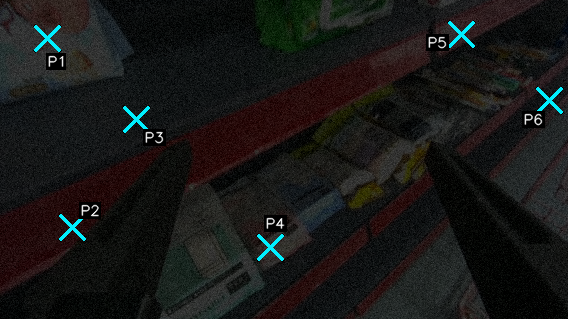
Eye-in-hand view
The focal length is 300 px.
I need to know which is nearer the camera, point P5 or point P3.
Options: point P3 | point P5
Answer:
point P3
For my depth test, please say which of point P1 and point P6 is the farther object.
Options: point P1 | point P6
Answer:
point P6
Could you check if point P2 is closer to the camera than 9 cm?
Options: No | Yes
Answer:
No
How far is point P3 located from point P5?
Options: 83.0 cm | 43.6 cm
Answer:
43.6 cm
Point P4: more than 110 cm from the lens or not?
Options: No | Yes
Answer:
No
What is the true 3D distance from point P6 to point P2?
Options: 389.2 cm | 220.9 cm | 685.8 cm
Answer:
220.9 cm
